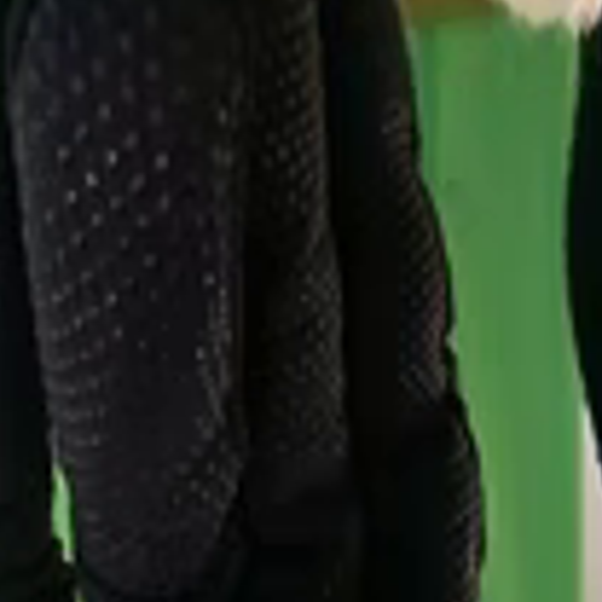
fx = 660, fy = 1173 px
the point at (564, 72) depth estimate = 1.33 meters
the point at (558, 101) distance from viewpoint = 1.34 meters
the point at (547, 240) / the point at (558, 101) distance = 0.15 meters
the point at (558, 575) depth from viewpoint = 1.34 meters
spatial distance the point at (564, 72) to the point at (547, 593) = 0.57 meters
